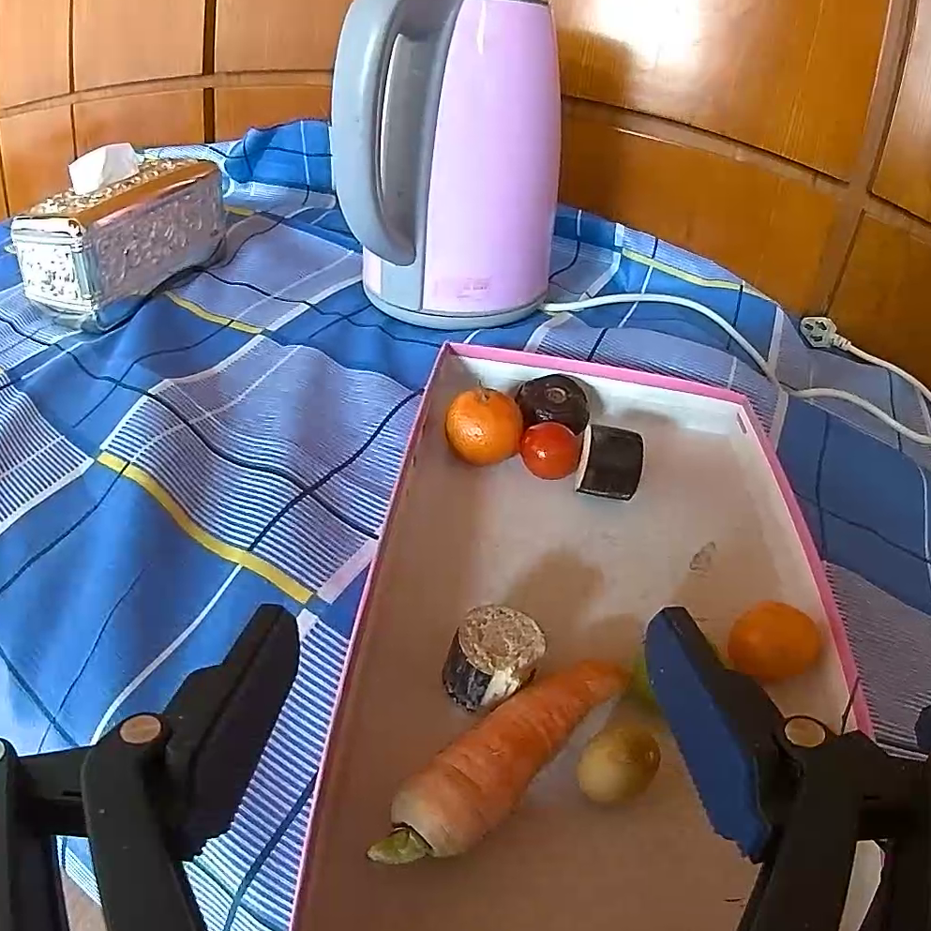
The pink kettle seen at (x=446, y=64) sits 0.280 m from the camera.
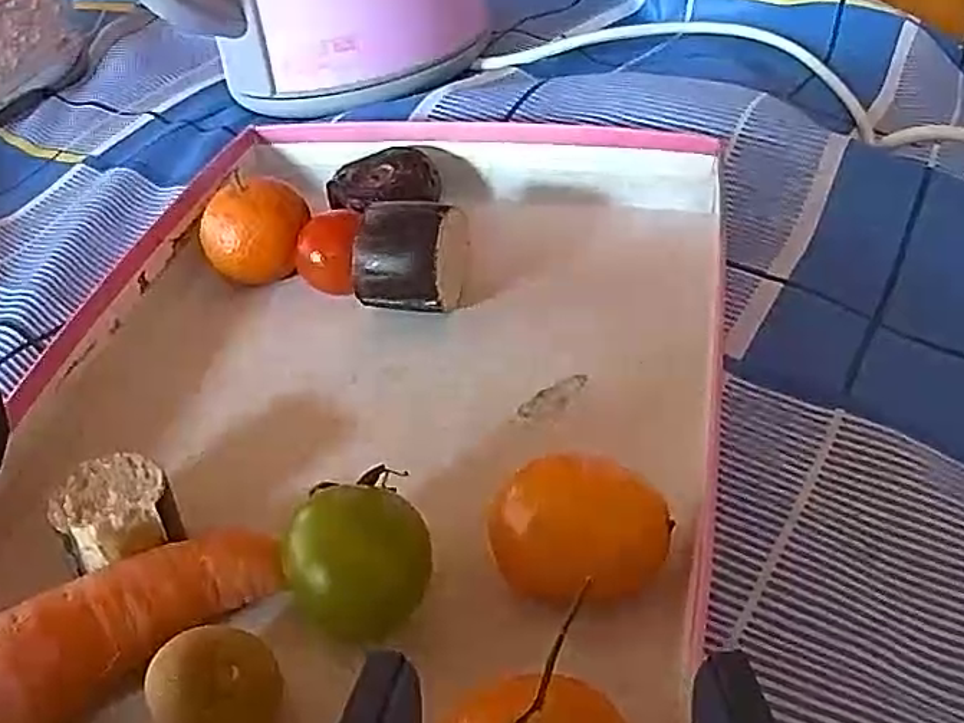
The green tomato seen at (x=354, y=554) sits 0.178 m from the camera.
